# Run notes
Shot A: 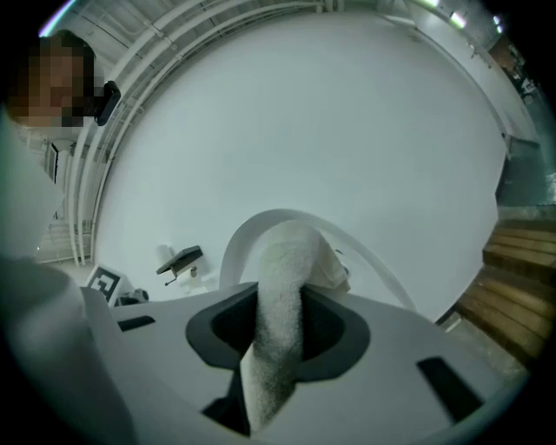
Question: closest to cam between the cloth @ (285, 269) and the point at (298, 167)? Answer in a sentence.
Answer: Of the cloth @ (285, 269) and the point at (298, 167), the shallower in depth is the cloth @ (285, 269).

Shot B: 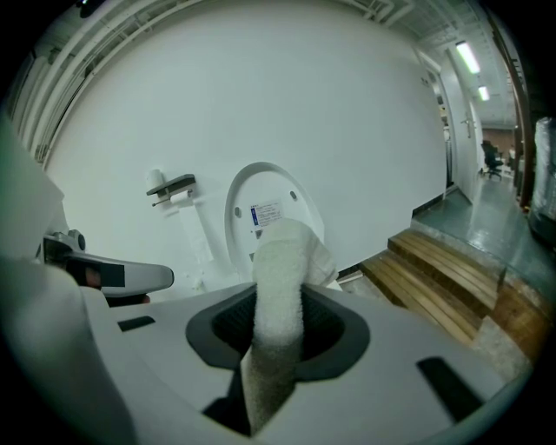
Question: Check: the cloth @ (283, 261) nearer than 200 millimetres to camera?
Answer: yes

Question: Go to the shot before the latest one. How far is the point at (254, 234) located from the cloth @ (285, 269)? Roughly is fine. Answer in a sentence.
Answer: The distance of the point at (254, 234) from the cloth @ (285, 269) is about 258 millimetres.

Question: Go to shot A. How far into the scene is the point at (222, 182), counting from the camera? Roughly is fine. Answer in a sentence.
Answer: Measured from the camera, the point at (222, 182) is 506 millimetres away.

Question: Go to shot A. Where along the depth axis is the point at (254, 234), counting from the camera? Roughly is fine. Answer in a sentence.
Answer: Seen from the camera, the point at (254, 234) lies at a depth of 338 millimetres.

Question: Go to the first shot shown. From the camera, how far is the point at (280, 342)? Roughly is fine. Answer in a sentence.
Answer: The distance between the lens and the point at (280, 342) is 72 millimetres.

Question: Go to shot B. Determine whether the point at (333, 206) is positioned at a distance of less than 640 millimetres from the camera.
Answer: no

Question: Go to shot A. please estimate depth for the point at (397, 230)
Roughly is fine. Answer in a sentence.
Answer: The depth at the point at (397, 230) is 375 millimetres.

